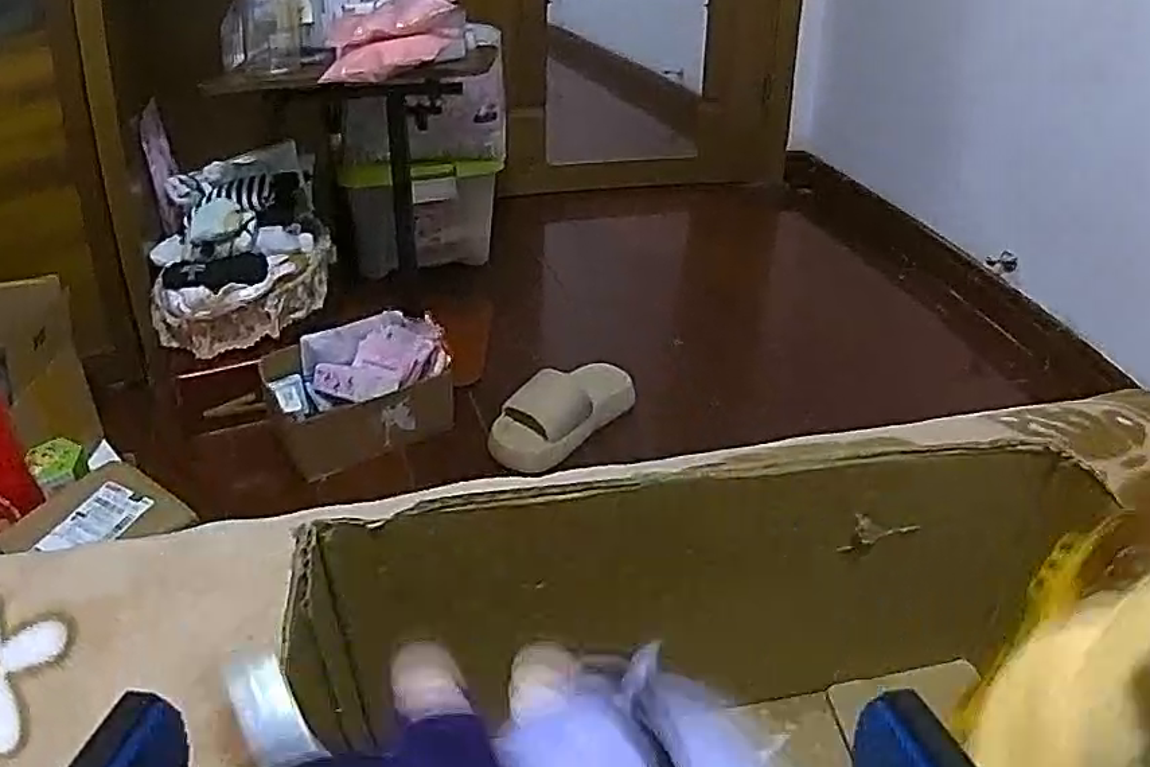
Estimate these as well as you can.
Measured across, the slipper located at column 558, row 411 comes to 11 cm.
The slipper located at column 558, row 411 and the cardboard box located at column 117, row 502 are 56 cm apart.
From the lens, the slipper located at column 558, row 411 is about 108 cm away.
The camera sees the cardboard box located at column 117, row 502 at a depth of 76 cm.
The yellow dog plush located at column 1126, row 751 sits 13 cm from the camera.
